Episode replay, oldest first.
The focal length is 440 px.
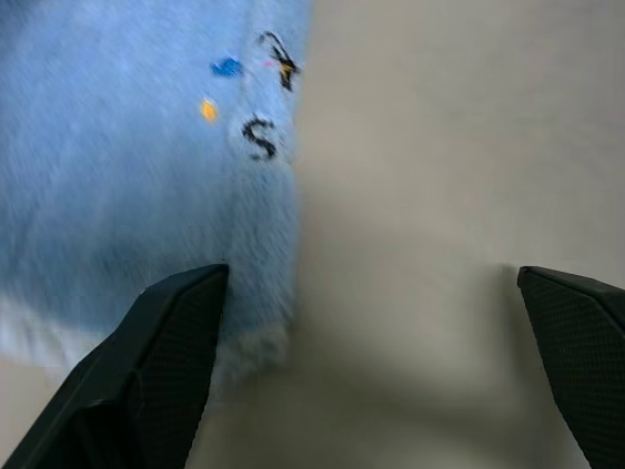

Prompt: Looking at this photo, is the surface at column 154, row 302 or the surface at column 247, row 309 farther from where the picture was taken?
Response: the surface at column 247, row 309

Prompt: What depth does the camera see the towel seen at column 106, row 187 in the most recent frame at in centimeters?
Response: approximately 11.1 centimeters

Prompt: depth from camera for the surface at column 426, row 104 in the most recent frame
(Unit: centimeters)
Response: approximately 13.0 centimeters

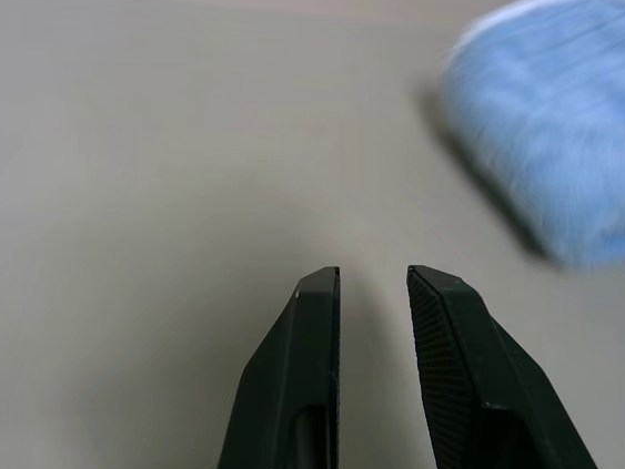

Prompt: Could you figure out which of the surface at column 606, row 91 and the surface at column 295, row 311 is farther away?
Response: the surface at column 606, row 91

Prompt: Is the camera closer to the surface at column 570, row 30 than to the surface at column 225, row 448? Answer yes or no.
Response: no

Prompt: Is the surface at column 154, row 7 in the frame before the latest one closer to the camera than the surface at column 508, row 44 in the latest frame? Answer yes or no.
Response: yes

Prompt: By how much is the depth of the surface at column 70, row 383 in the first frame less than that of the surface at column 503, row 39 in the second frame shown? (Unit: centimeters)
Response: 10.4 centimeters

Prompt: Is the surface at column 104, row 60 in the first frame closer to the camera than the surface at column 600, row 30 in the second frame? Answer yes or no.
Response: yes

